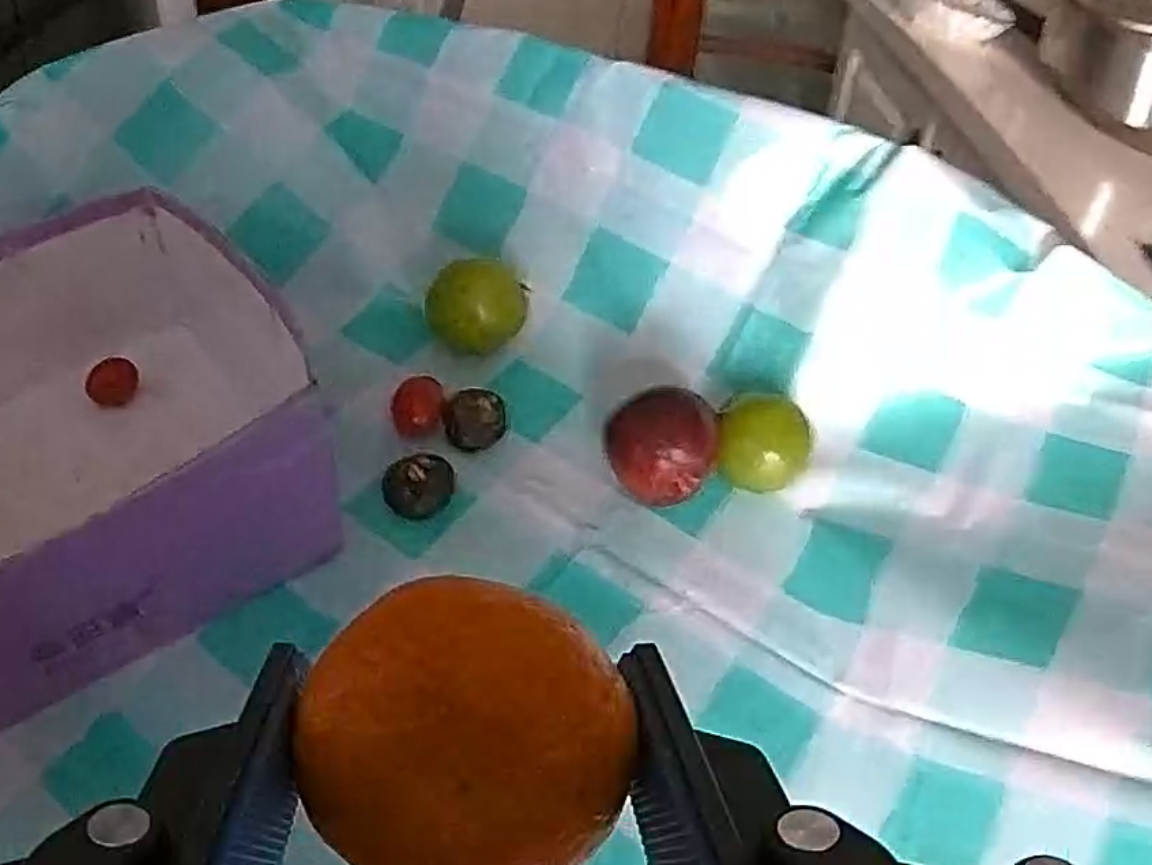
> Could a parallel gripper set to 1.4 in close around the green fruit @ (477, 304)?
nope
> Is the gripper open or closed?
Partly open, around an orange fruit
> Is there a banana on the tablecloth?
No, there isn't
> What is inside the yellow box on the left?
The box is purple; it holds a small red fruit
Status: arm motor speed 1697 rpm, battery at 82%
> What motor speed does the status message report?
1697 rpm
